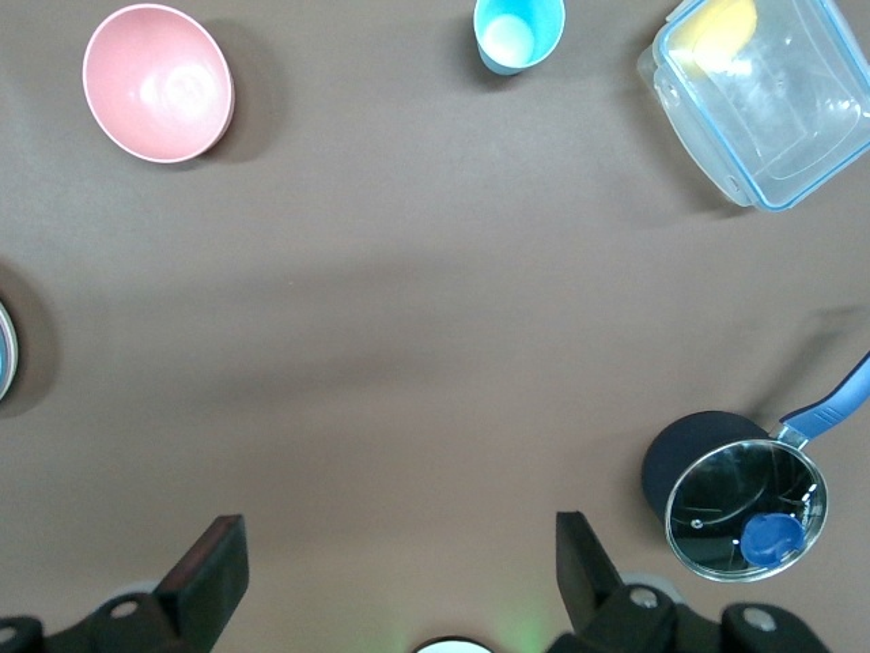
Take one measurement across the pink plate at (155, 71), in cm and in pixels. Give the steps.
True span ≈ 13.7 cm
Opposite edges: (107, 134), (207, 33)
Apparent span = sqrt((207 - 107)^2 + (134 - 33)^2) = 142 px
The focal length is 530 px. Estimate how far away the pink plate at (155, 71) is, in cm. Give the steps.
Depth = focal length * true span / apparent span = 530 * 13.7 / 142 = 51.1 cm
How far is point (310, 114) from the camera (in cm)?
54.0
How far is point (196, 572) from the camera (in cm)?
11.9
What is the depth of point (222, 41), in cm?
52.4
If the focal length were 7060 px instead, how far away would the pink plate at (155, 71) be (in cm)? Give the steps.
Depth = focal length * true span / apparent span = 7060 * 13.7 / 142 = 681.1 cm
